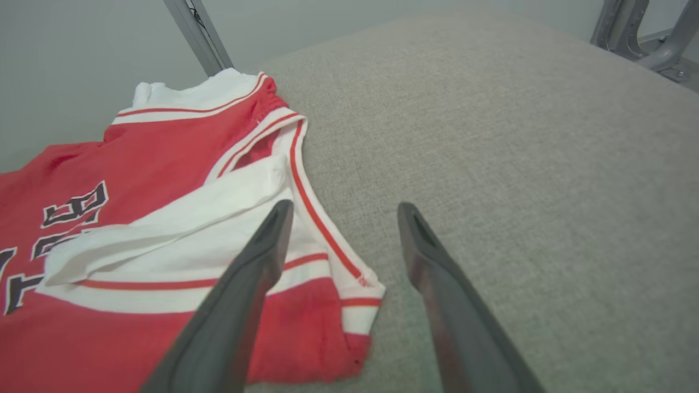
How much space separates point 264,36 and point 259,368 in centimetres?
65.2

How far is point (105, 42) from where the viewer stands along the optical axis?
1.682 ft

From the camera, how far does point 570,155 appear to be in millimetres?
141

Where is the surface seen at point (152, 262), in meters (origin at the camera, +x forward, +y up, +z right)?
(0.132, -0.035, -0.098)

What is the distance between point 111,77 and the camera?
0.56 m

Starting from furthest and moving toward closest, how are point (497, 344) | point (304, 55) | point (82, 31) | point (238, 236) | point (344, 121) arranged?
point (82, 31) → point (304, 55) → point (344, 121) → point (238, 236) → point (497, 344)

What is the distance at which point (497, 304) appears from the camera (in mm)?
104

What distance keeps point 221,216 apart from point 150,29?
60.6cm

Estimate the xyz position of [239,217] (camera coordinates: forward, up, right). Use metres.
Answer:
(0.144, -0.013, -0.058)

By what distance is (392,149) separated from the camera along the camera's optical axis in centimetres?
16.8

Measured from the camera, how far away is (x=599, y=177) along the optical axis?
5.07 inches

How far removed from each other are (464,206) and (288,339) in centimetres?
10.1

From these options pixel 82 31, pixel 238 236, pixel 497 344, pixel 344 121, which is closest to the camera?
pixel 497 344

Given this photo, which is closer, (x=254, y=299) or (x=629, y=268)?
(x=254, y=299)

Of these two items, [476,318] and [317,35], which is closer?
[476,318]

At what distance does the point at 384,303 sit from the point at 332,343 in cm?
2.6

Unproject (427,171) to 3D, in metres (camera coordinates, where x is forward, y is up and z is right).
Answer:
(0.151, 0.013, 0.045)

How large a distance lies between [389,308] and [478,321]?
5.2 cm

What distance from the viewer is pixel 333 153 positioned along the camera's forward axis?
17.5 cm

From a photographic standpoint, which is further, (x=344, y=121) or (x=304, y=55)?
(x=304, y=55)

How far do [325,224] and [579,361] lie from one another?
0.11 m

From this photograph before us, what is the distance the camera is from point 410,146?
167 millimetres

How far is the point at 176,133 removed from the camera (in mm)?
209
